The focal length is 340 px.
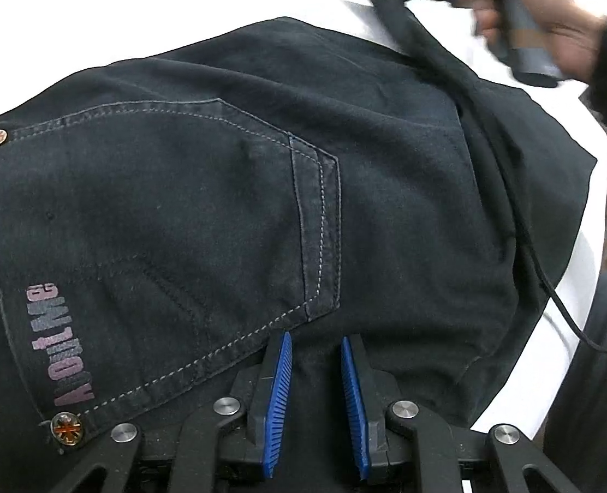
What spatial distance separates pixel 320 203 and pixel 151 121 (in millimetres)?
82

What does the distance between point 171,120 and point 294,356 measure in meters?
0.110

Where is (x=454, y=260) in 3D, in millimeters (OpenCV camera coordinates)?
(72, 6, 149)

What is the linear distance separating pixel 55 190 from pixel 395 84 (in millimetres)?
202

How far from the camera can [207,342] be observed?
10.9 cm

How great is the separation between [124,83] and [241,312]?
123mm

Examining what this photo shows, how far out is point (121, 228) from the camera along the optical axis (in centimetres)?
10.3

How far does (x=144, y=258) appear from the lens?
0.346 feet

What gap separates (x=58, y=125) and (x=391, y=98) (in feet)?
0.599

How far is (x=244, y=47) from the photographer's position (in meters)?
0.180

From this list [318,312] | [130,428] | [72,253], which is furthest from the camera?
[318,312]

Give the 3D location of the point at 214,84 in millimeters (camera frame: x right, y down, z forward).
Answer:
(-46, -84, 155)

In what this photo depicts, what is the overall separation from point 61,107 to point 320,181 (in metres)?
0.129

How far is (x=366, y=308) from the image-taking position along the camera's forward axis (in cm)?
13.1

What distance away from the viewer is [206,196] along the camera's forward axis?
0.123 metres

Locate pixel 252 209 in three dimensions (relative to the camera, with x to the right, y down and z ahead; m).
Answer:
(-0.020, -0.014, 0.130)

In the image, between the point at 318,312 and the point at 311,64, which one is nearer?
the point at 318,312

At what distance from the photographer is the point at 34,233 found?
86 mm

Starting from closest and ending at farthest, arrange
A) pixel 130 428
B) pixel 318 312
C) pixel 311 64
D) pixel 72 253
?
pixel 130 428 < pixel 72 253 < pixel 318 312 < pixel 311 64

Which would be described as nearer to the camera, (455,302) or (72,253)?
(72,253)

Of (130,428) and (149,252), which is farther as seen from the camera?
(149,252)

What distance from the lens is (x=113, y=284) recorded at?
97 mm

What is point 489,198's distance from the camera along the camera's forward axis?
171mm
